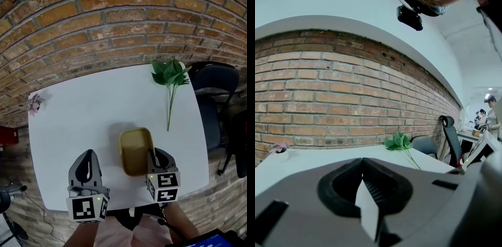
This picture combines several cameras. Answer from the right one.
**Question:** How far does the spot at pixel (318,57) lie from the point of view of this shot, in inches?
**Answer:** Around 9.9 in.

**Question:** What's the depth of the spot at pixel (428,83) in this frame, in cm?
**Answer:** I'd say 74.2 cm.

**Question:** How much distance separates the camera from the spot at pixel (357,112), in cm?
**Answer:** Close to 41.0 cm.

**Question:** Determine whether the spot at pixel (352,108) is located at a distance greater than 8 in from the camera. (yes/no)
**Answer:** yes

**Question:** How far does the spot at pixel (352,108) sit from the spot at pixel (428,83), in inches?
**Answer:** My estimate is 32.8 in.

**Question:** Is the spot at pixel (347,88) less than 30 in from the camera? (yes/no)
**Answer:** yes

